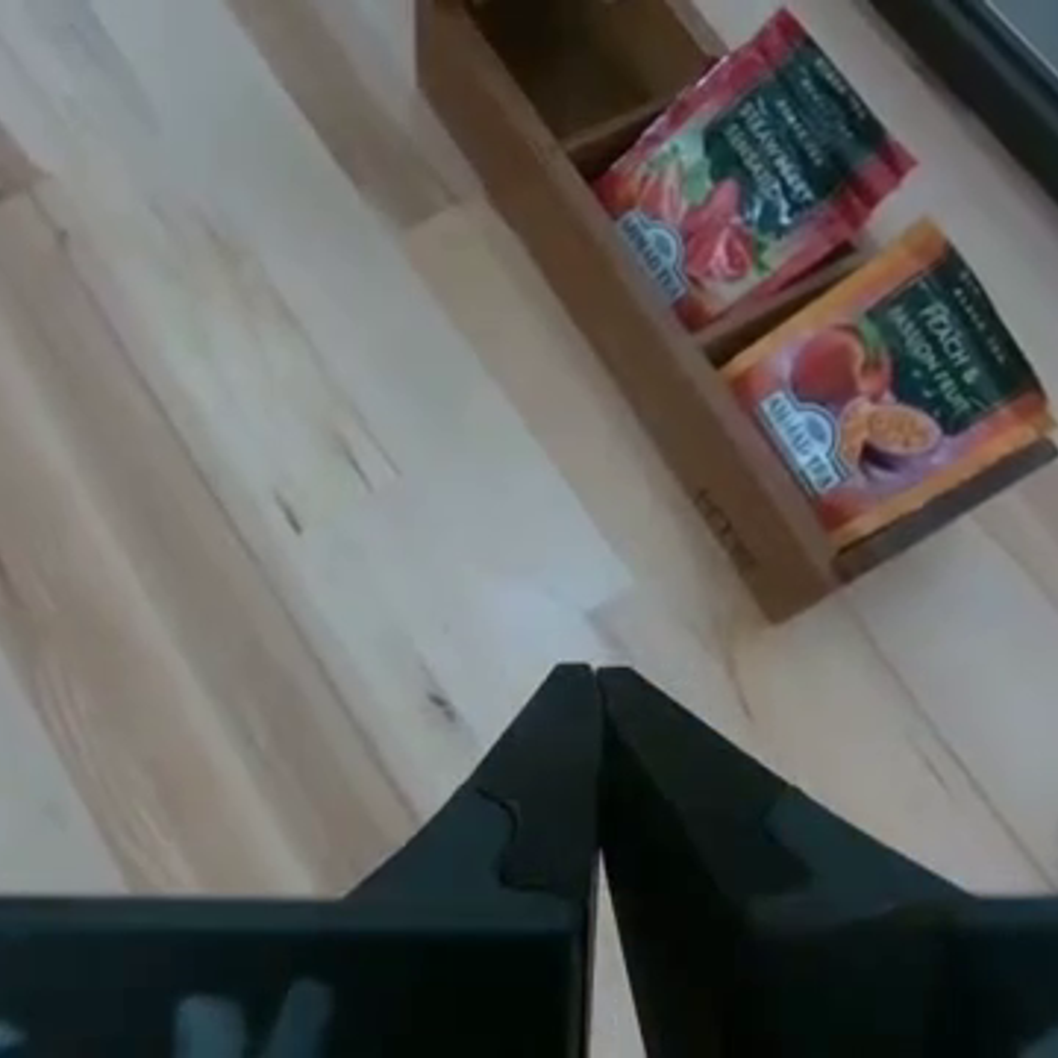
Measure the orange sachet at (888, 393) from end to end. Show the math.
True size ≈ 7.2 cm
Opposite edges: (827, 292), (959, 511)
Apparent size = √((959 − 827)² + (511 − 292)²) = 256 px
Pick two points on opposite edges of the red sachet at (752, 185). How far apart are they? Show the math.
True size ≈ 7.0 cm
Opposite edges: (678, 95), (818, 266)
Apparent size = √((818 − 678)² + (266 − 95)²) = 221 px
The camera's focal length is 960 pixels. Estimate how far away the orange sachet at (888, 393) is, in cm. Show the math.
Depth = focal length × true size ÷ apparent size = 960 × 7.2 ÷ 256 = 27.0 cm
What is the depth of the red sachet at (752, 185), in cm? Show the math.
Depth = focal length × true size ÷ apparent size = 960 × 7.0 ÷ 221 = 30.4 cm
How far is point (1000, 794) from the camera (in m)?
0.29
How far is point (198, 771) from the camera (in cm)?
27.9
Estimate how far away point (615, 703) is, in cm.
9.4
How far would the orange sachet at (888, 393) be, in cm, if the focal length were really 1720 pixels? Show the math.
Depth = focal length × true size ÷ apparent size = 1720 × 7.2 ÷ 256 = 48.4 cm
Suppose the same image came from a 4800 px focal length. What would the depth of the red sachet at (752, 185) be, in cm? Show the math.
Depth = focal length × true size ÷ apparent size = 4800 × 7.0 ÷ 221 = 152.0 cm
